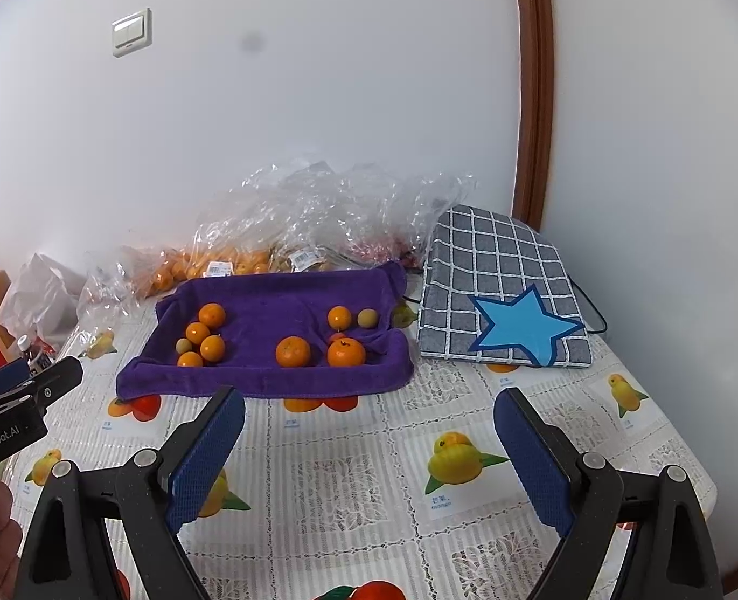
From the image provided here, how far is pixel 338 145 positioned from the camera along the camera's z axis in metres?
0.587

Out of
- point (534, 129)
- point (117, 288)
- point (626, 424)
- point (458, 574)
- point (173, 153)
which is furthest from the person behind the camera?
point (534, 129)

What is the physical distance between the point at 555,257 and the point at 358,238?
1.137 ft

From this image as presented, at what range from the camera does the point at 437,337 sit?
0.401 m

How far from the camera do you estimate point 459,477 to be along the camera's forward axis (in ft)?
0.883

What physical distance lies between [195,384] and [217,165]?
1.404 ft

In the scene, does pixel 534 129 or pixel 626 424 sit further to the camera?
pixel 534 129

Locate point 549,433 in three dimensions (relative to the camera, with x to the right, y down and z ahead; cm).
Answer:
(5.2, 3.8, 8.0)

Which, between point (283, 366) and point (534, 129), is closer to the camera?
point (283, 366)

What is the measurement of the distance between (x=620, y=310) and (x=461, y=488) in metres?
0.442

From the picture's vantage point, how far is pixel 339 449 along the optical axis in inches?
12.00

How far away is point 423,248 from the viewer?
52.2 centimetres

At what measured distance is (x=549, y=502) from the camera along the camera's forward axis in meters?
0.066

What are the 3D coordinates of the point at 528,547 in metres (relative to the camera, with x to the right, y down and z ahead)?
(0.135, 0.211, 0.200)

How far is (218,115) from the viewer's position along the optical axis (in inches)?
19.98

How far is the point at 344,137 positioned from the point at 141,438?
592 millimetres

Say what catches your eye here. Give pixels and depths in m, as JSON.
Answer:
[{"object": "pale green fruit", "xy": [367, 318], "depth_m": 0.441}, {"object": "purple towel", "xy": [277, 303], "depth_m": 0.502}, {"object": "blue star", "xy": [523, 324], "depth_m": 0.413}]

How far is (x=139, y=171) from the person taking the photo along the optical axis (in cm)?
52.3
